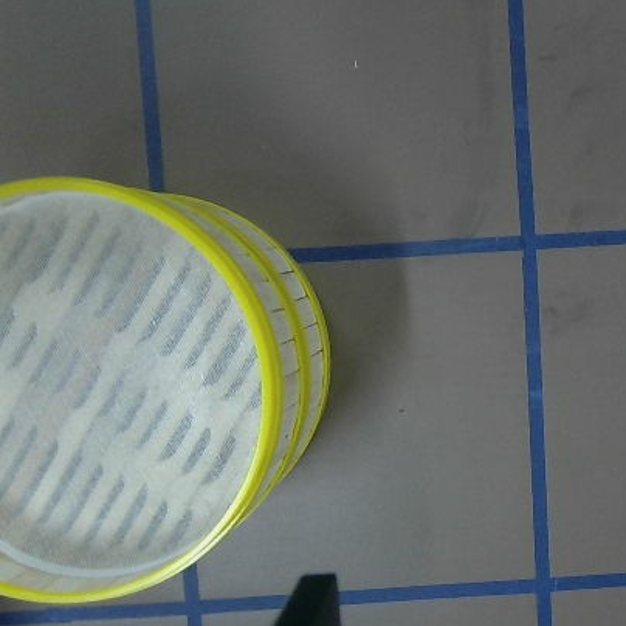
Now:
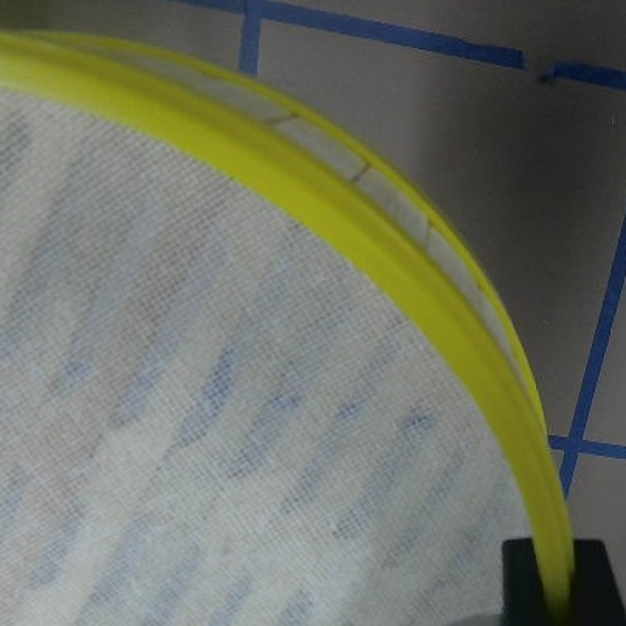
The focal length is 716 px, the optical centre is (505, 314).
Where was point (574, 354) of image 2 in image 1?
out of view
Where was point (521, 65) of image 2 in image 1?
out of view
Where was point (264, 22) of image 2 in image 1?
[539, 252]
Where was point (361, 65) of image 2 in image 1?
[622, 266]
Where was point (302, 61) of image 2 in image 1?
[574, 274]
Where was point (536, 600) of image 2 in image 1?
on the gripper
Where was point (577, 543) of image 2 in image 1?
on the gripper
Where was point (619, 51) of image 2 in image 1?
out of view
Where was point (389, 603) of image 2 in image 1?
out of view
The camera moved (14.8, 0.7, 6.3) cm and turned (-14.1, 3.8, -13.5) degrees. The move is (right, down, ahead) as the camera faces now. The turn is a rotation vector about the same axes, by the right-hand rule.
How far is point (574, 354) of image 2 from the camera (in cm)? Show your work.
In image 1: out of view, so can't triangulate
Depth by eye: about 46.8 cm
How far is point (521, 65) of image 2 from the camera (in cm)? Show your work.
In image 1: out of view, so can't triangulate
Depth by eye: about 40.8 cm
